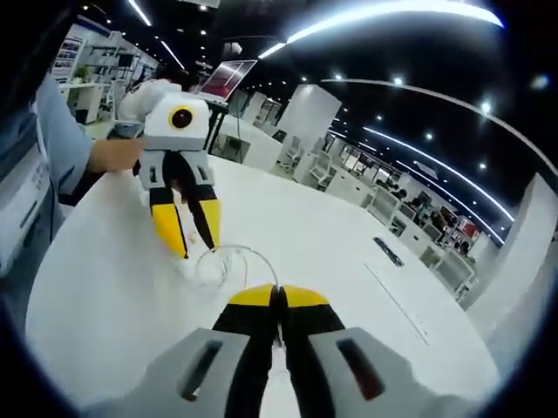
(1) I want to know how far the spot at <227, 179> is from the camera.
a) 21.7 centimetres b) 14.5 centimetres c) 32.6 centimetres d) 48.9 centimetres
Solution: d
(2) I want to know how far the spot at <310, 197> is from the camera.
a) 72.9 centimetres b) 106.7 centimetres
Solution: a
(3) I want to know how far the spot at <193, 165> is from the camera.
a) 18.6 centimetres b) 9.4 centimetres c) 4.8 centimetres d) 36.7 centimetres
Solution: a
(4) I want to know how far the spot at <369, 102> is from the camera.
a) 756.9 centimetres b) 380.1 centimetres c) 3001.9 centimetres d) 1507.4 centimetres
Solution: b
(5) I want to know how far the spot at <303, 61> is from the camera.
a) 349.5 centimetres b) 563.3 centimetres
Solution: a
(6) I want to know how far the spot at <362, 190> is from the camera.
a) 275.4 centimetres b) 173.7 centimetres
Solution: a
